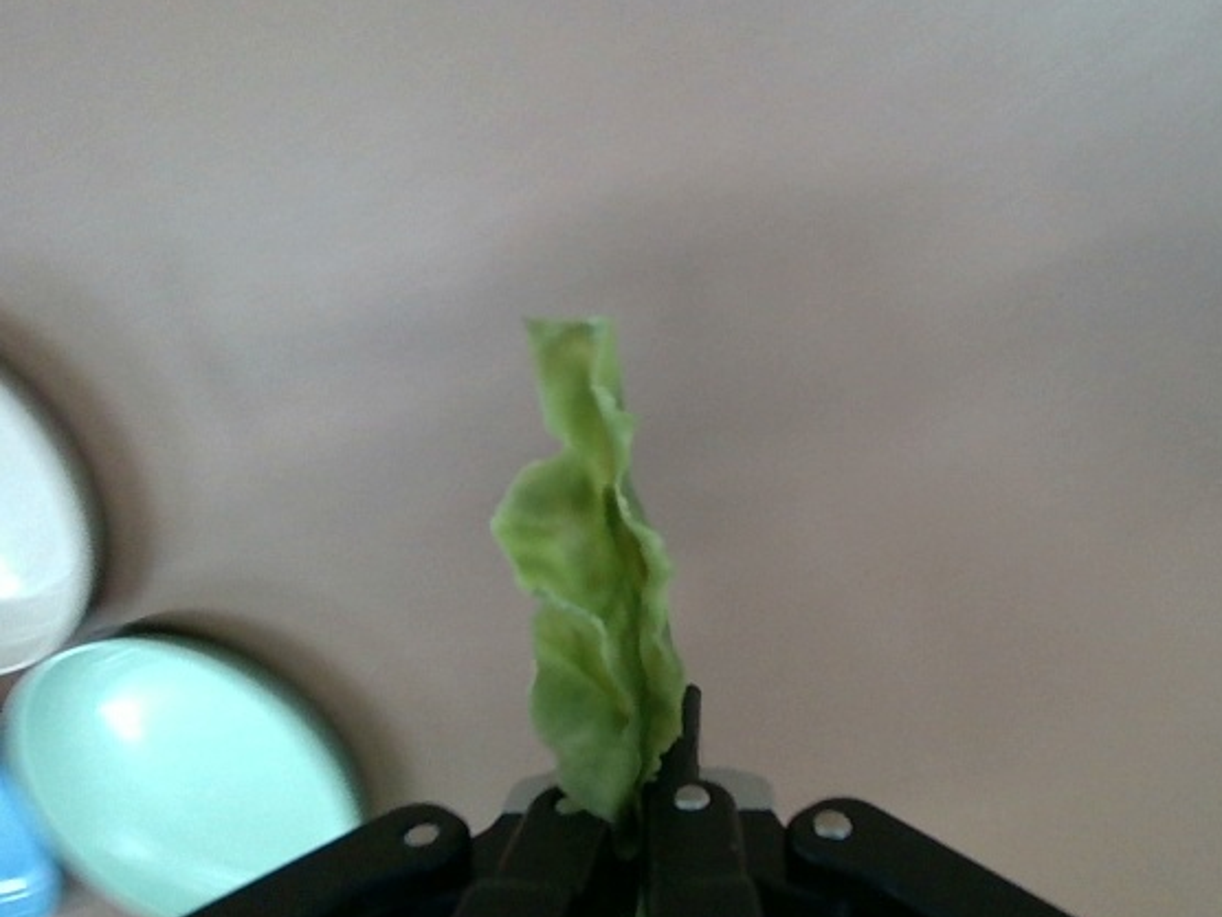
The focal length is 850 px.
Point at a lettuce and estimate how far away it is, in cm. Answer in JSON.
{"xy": [583, 590], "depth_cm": 11.4}
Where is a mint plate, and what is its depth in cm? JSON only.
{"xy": [179, 766], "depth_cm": 45.2}
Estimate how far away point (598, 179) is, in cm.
31.6
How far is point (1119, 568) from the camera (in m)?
0.330
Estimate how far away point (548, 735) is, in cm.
11.6
